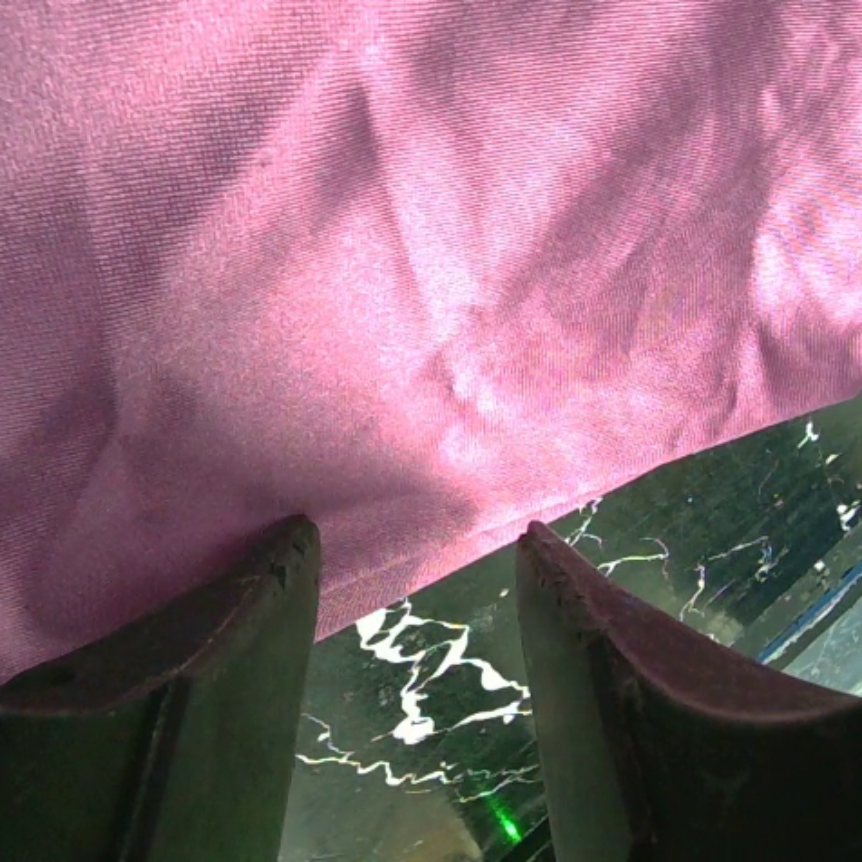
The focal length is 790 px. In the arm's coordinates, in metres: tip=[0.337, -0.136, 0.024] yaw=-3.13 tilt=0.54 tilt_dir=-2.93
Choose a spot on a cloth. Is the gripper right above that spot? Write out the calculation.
Cloth: at (158, 268)
Going straight down, the gripper lands at: (392, 502)
Error right in the image ~ -0.032 m
Error up in the image ~ 0.062 m
Image right, in the arm's axes = (cos(yaw), sin(yaw)) = (cos(-3.13), sin(-3.13)) = (-1.000, -0.012)
Image up, in the arm's axes = (-sin(yaw), cos(yaw)) = (0.012, -1.000)
Move = error right * image right + error up * image up = -0.032 * (-1.000, -0.012) + 0.062 * (0.012, -1.000) = (0.033, -0.062) m
New position = tip + move = (0.337, -0.136) + (0.033, -0.062) = (0.370, -0.198) m
Distance to move = sqrt(0.033**2 + (-0.062)**2) = 0.070 m
Lined up (within 0.02 m)? 0.070 >= 0.02, so no
